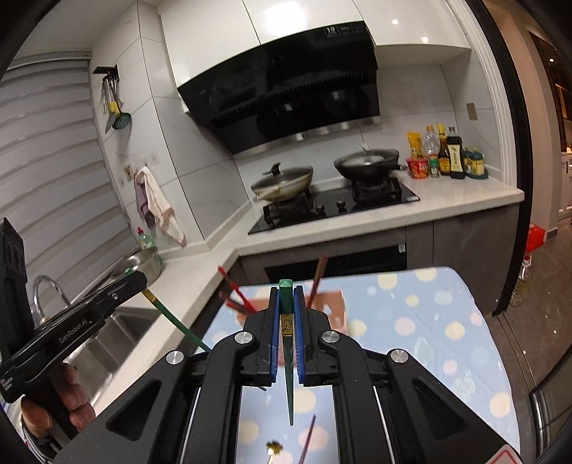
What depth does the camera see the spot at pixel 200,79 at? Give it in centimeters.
75.1 cm.
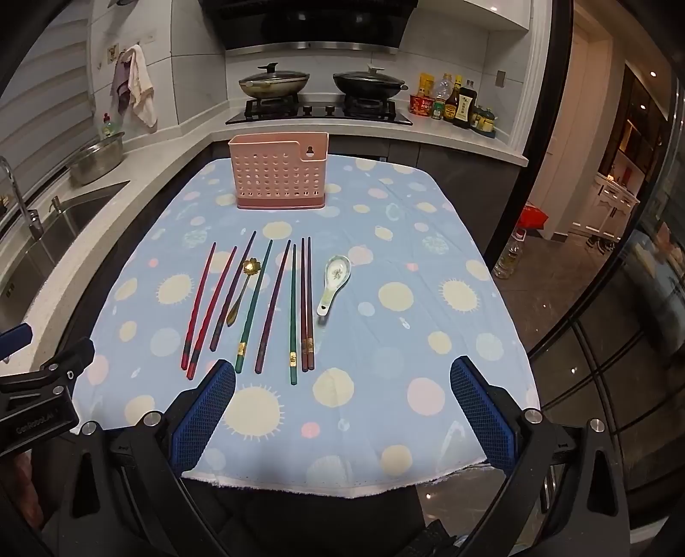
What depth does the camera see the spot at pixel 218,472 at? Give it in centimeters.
19.9 cm.
